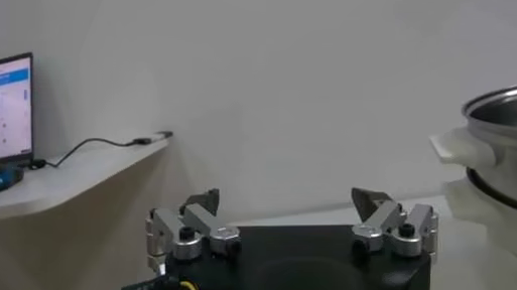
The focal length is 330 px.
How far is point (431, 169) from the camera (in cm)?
66.6
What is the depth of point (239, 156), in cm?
73.3
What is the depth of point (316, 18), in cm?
65.6
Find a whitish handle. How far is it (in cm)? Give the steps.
Location: (460, 149)
Edges: (431, 141), (494, 153)
Apparent span = √((494 - 431)² + (153 - 141)²) = 64 px
True span ≈ 6.6 cm
Distance from the camera = focal length · true span / apparent span = 330 · 6.6 / 64 = 34.0 cm
